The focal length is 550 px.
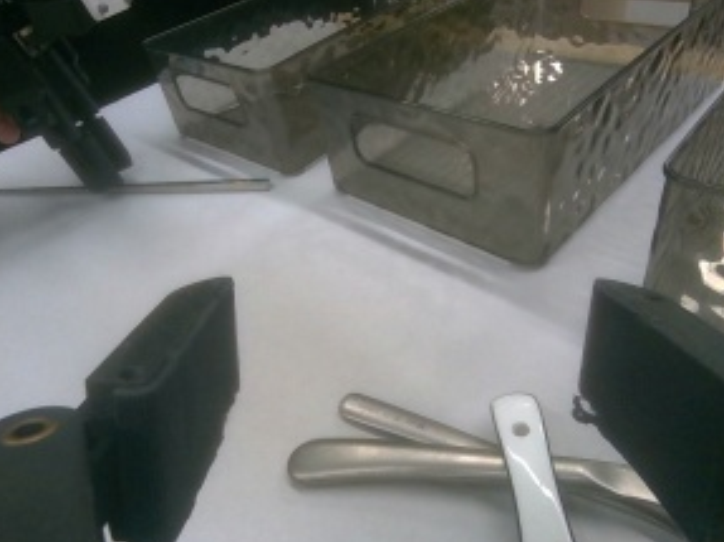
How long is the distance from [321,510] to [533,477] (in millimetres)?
76

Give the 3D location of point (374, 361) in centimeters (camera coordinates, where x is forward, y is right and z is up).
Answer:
(24.6, 0.6, -4.1)

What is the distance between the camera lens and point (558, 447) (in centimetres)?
20.2

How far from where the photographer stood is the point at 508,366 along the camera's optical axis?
233 millimetres

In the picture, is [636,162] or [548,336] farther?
[636,162]

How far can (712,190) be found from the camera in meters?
0.181

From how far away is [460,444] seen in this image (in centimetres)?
20.6

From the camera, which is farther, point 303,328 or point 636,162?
point 636,162

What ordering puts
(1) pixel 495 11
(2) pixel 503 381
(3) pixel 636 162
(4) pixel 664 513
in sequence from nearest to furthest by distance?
(4) pixel 664 513
(2) pixel 503 381
(3) pixel 636 162
(1) pixel 495 11

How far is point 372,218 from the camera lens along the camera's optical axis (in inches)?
13.00

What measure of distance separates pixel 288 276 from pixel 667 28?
338mm

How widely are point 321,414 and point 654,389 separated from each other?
0.535 ft

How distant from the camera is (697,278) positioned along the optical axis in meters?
0.204

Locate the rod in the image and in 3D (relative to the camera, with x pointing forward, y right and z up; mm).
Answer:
(140,187), at (403, -163, 61)

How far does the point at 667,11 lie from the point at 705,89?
75 mm

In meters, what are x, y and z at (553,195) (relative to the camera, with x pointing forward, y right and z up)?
(0.250, 0.087, 0.034)

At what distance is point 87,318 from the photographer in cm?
29.8

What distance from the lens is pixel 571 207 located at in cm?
27.3
